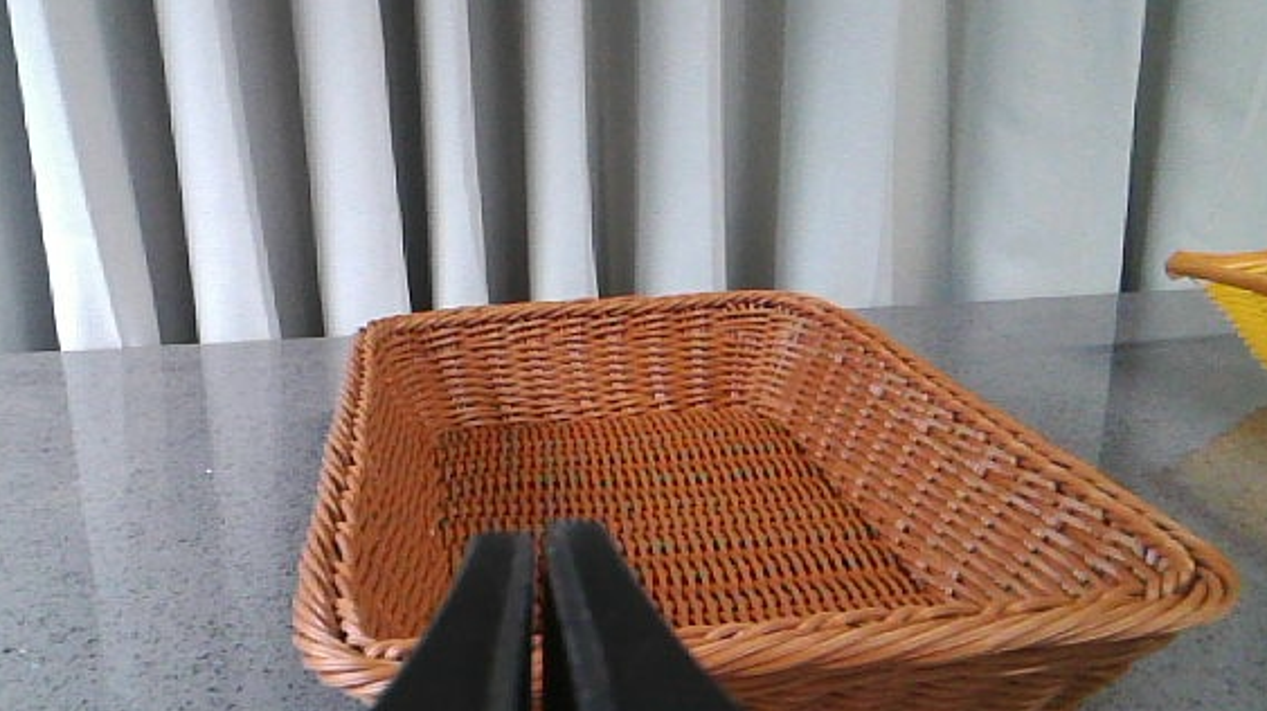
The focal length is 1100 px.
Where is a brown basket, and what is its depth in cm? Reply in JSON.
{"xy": [908, 581], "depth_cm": 39.2}
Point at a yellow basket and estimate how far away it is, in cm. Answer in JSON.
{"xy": [1238, 282], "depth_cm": 55.8}
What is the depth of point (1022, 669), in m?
0.268
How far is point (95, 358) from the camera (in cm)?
72.0
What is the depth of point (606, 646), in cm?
8.7
